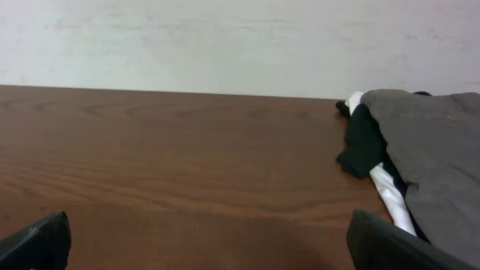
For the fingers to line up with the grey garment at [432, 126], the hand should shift 12.1 inches to the right.
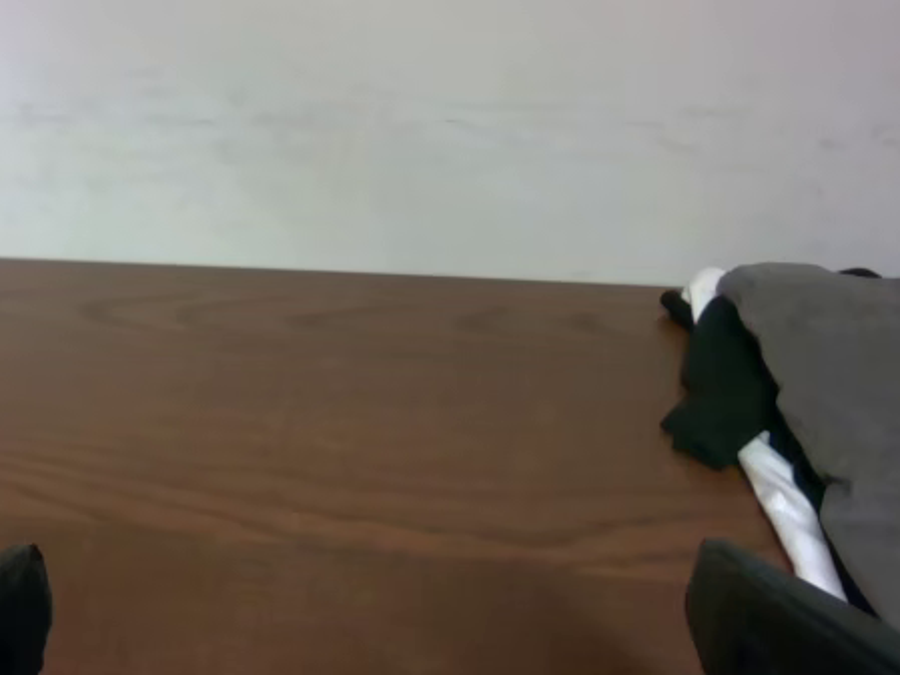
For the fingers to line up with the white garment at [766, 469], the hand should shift 8.6 inches to the right.
